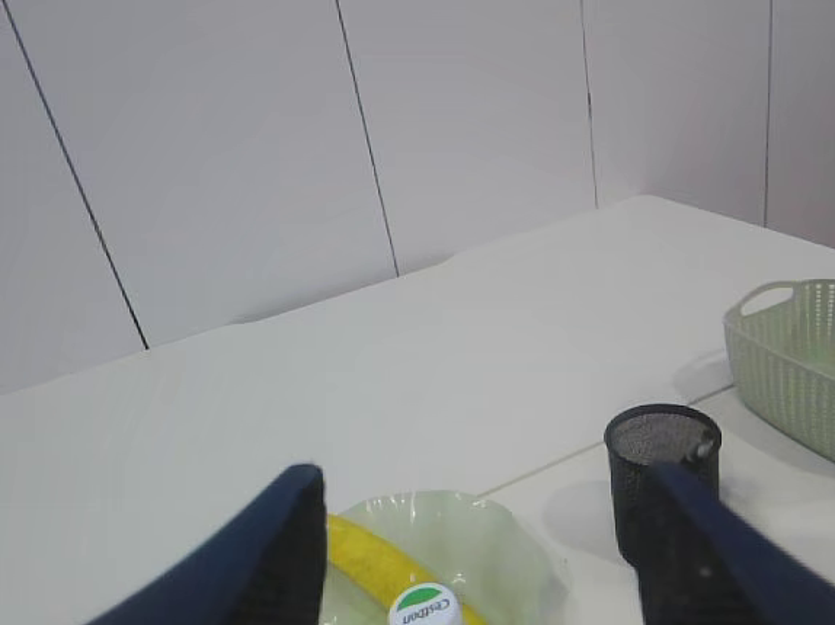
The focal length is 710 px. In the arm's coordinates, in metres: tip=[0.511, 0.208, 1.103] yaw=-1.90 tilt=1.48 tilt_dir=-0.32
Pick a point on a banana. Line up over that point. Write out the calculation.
Banana: pixel (364, 555)
Where the gripper would land: below the image
Offset right in the image ≈ -0.119 m
Offset up in the image ≈ 0.307 m
Image right, in the arm's axes = (cos(yaw), sin(yaw)) = (cos(-1.90), sin(-1.90)) = (-0.323, -0.946)
Image up, in the arm's axes = (-sin(yaw), cos(yaw)) = (0.946, -0.323)
Move = offset right × image right + offset up × image up = -0.119 × (-0.323, -0.946) + 0.307 × (0.946, -0.323) = (0.329, 0.013) m
Goal = tip + move = (0.511, 0.208) + (0.329, 0.013) = (0.840, 0.221) m
Distance to move = √(0.329² + 0.013²) = 0.329 m
Lined up before the move (within 0.02 m)? 0.329 ≥ 0.02, so no
